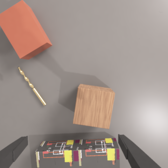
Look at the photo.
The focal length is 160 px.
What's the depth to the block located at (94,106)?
~19.6cm
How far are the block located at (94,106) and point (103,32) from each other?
~10.7cm
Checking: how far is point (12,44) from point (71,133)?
~15.0cm
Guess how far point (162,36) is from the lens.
~22.7cm
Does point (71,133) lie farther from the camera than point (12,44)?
Yes
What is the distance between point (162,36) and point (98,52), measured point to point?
~9.4cm
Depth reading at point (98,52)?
~23.3cm
